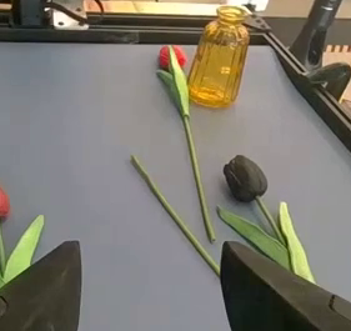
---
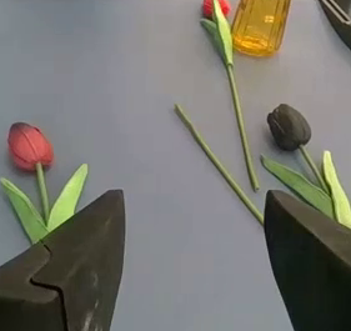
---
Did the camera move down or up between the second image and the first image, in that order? up
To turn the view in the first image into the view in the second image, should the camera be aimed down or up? down
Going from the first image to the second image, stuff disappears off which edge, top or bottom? top
